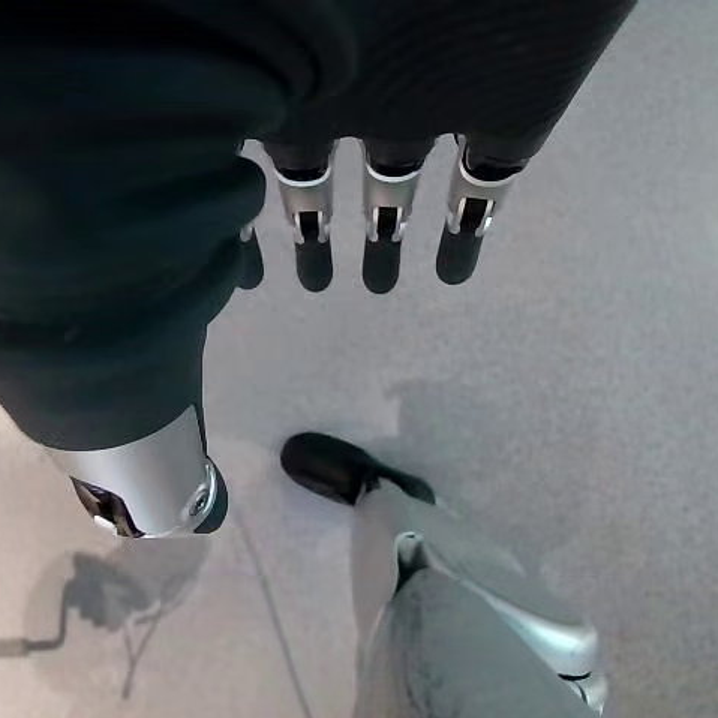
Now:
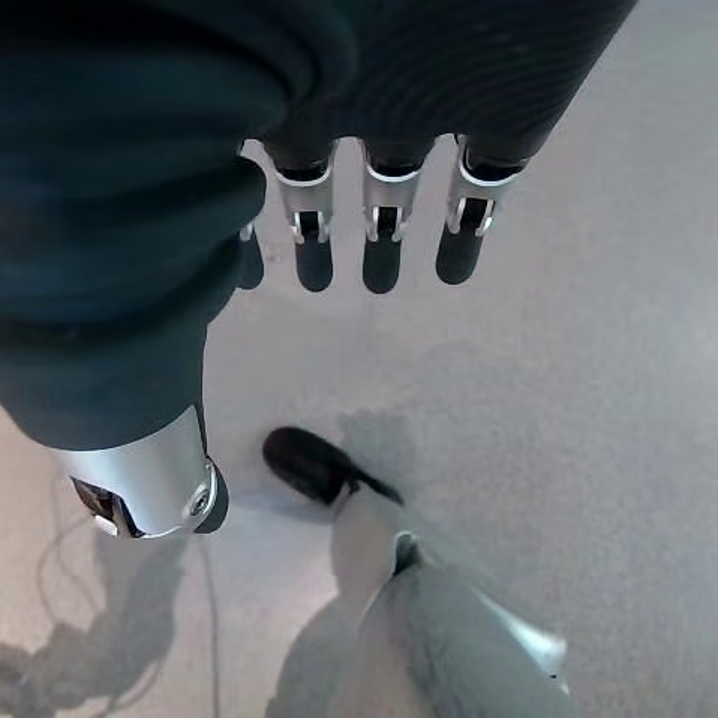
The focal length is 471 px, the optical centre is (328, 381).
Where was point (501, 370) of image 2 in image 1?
[506, 319]
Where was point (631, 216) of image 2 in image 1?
[610, 116]
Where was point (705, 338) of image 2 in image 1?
out of view
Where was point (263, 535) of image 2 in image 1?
[303, 545]
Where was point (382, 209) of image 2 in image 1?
on the gripper
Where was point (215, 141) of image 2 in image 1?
on the gripper
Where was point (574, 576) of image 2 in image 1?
[634, 514]
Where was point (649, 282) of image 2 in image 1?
[646, 182]
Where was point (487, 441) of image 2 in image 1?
[509, 396]
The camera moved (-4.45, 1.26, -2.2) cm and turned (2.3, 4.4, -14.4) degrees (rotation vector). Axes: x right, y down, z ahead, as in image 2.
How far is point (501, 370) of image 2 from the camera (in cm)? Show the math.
Match in image 1: (506, 319)
Lens distortion: small
Without the rotation = (506, 319) rotated by (-2.3, -4.4, 14.4) degrees = (473, 380)
Parallax in x = 473 - 501 = -28 px
Pixels from centre = 473 - 328 = 145 px
Depth = (focal length * move right - pixels from centre * move ahead) / parallax = (471 * (-4.45) - 145 * (-2.2)) / (-28) = (-2095.95 - (-319)) / (-28) = -1776.95 / (-28) = 63.5 cm
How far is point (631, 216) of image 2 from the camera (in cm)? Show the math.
Match in image 1: (610, 116)
Lens distortion: small
Without the rotation = (610, 116) rotated by (-2.3, -4.4, 14.4) degrees = (609, 220)
Parallax in x = 609 - 631 = -22 px
Pixels from centre = 609 - 328 = 281 px
Depth = (focal length * move right - pixels from centre * move ahead) / parallax = (471 * (-4.45) - 281 * (-2.2)) / (-22) = (-2095.95 - (-618.2)) / (-22) = -1477.75 / (-22) = 67.2 cm
